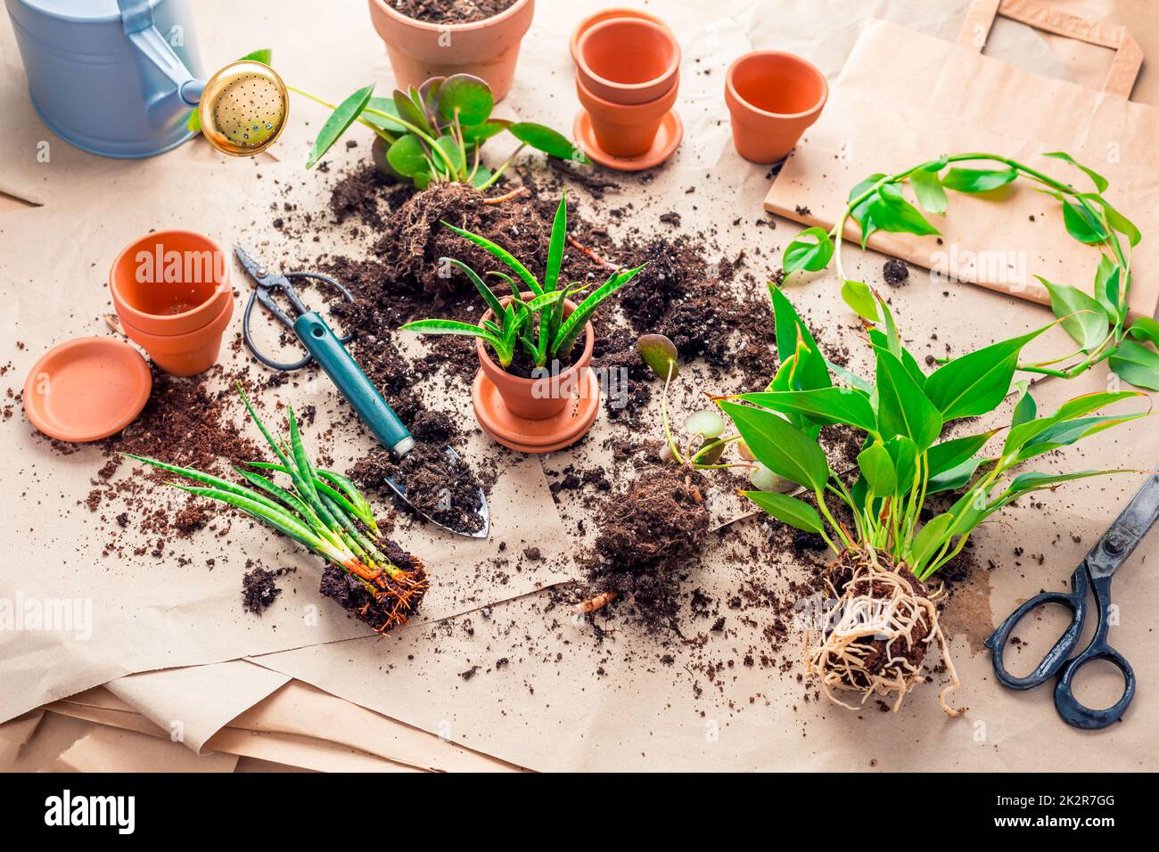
The length of the stacked terracotta pot at (627, 88) is about 4.9 in.
To fit around the stacked terracotta pot at (627, 88), the fingers should spread 3.2 in.
Width-wise, the exposed plant root at (875, 633) comes in at 3.4 in.
